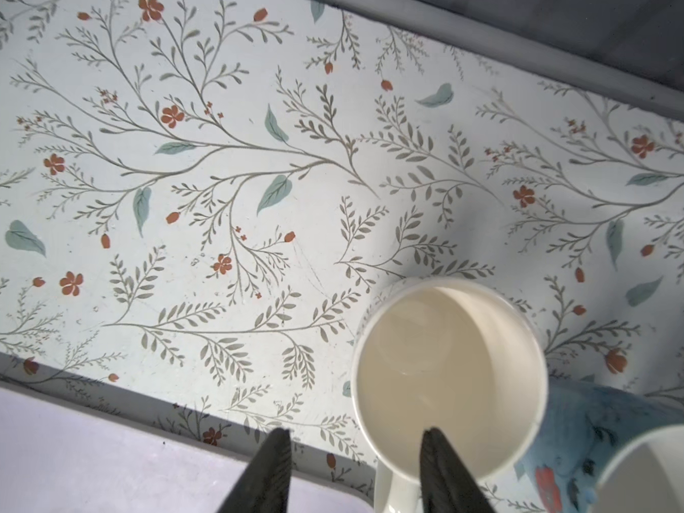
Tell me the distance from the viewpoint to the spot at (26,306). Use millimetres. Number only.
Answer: 253
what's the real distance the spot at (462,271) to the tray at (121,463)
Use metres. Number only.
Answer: 0.268
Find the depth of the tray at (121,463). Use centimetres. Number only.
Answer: 24.4
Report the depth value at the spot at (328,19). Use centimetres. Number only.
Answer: 24.8
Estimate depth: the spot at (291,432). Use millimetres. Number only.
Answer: 243
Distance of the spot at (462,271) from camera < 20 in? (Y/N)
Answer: Y
